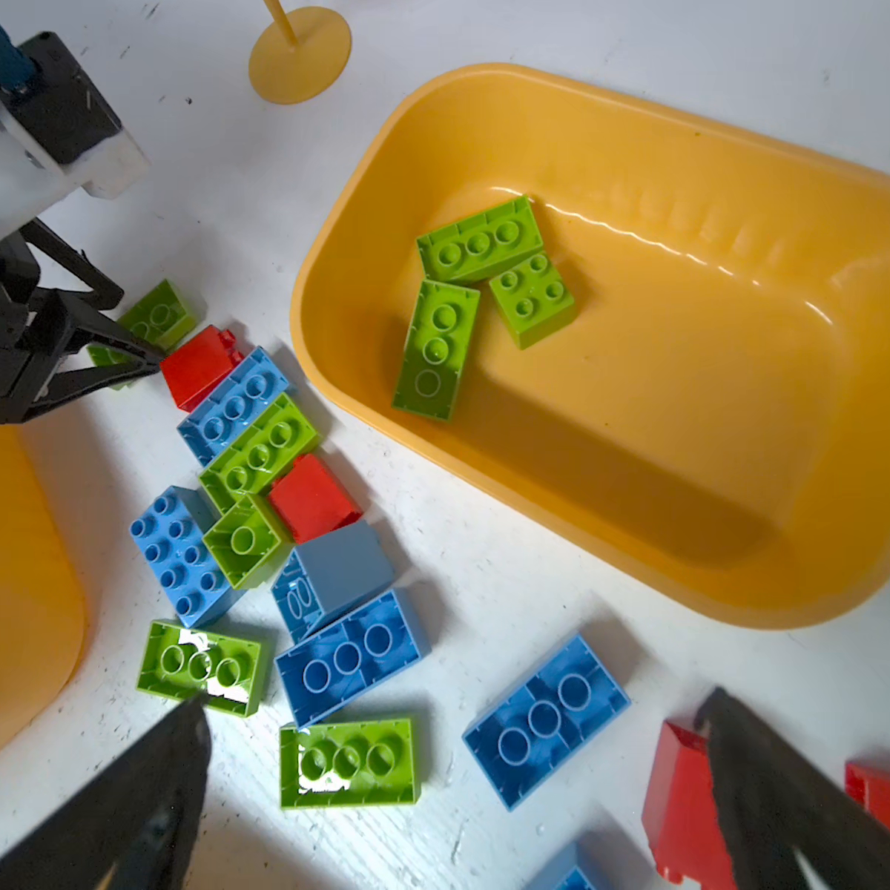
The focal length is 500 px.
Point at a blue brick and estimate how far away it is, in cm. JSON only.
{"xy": [568, 699], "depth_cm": 20.7}
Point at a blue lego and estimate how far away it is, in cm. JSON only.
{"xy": [336, 572], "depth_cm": 22.6}
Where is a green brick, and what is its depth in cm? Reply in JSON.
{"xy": [345, 765], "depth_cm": 22.7}
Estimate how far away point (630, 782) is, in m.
0.21
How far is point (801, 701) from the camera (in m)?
0.21
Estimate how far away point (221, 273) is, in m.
0.31
